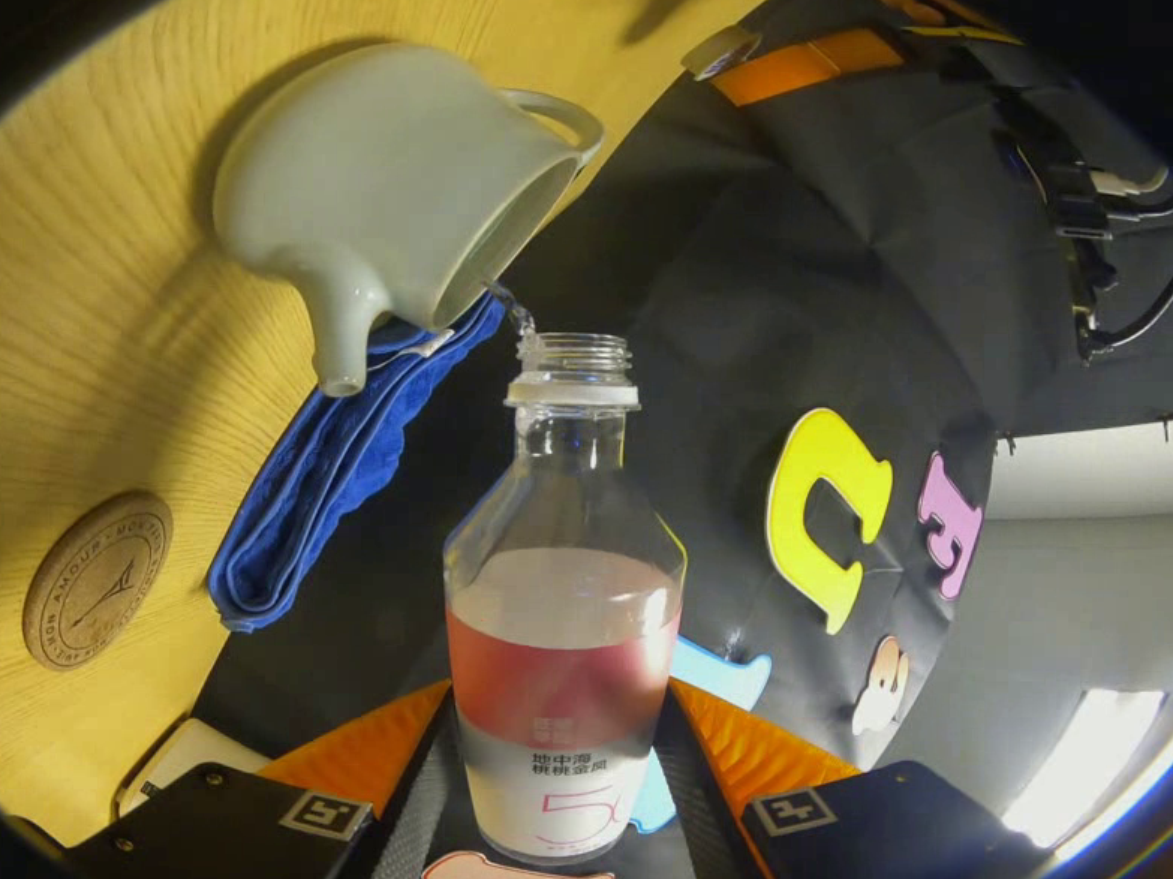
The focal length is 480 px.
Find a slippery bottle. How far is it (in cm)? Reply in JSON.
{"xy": [562, 550], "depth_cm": 9.7}
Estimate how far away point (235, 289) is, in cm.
9.5
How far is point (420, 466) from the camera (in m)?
0.483
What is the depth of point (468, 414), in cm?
50.6
